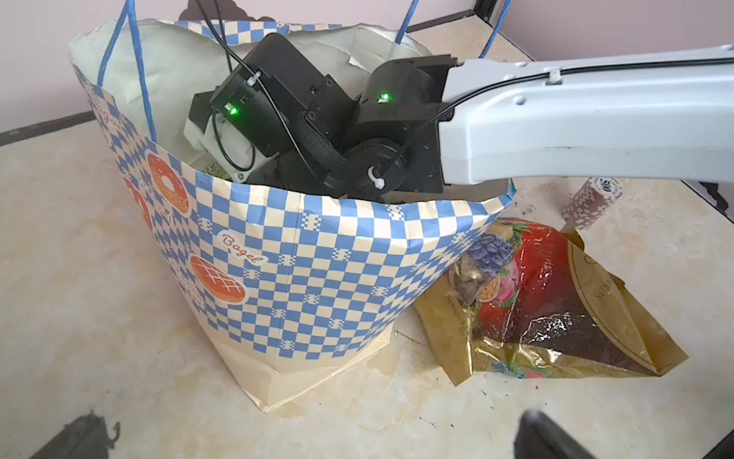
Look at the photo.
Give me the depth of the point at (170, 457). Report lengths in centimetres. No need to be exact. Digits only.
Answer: 39
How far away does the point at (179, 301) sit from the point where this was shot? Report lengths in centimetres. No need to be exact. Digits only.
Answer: 46
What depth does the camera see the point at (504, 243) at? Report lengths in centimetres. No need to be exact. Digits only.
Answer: 49
